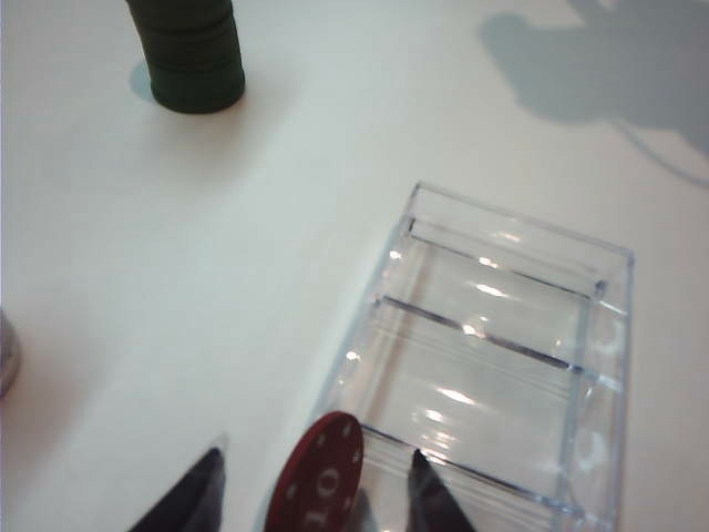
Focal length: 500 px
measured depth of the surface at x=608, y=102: 24.8 centimetres
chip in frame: true
